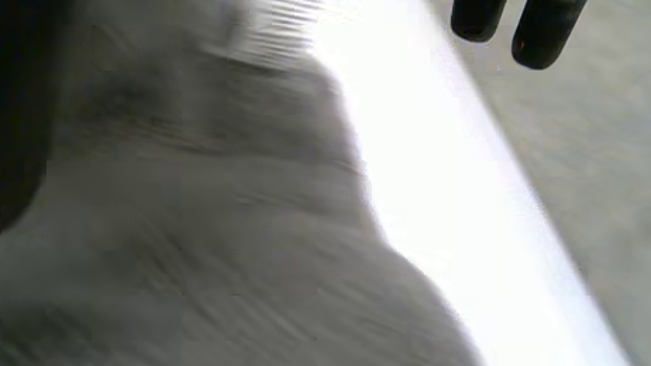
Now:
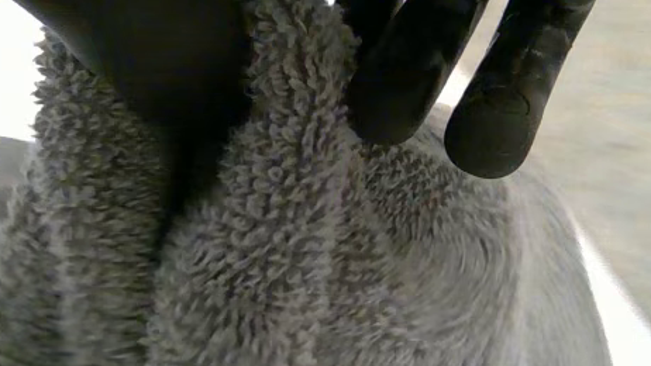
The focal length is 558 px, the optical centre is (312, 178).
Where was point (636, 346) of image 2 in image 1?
[532, 225]
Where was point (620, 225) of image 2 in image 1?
[532, 115]
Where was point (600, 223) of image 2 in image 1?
[514, 112]
